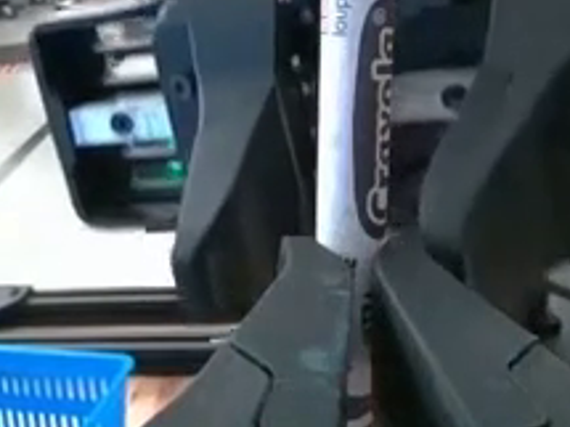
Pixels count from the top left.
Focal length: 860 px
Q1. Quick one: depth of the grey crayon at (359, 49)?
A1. I'd say 9.5 centimetres.

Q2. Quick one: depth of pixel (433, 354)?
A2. I'd say 7.5 centimetres.

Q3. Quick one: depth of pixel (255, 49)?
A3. I'd say 16.4 centimetres.

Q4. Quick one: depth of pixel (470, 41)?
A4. I'd say 17.9 centimetres.

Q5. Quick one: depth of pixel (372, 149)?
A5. I'd say 9.9 centimetres.

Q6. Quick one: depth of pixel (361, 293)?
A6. I'd say 9.3 centimetres.

